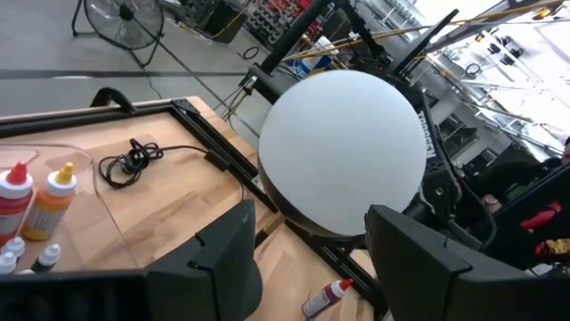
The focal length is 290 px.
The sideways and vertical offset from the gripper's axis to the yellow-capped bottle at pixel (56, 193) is 26.7 cm left and 8.4 cm down.
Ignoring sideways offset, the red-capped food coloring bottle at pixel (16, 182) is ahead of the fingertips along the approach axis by 16.6 cm.
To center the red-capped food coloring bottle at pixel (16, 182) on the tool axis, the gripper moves 28.3 cm left and 6.1 cm down.
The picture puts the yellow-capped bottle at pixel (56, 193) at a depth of 31.7 cm.
